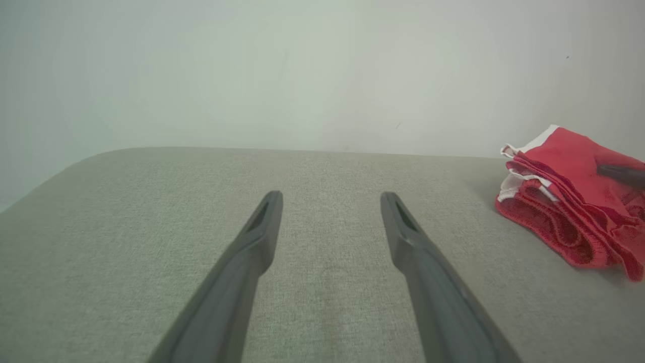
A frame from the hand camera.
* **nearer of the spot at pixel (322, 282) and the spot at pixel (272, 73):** spot at pixel (322, 282)
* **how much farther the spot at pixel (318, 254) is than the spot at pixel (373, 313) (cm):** 3.8
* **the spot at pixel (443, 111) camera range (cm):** 57.6
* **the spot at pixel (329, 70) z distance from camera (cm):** 50.2
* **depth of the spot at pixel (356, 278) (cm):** 19.6
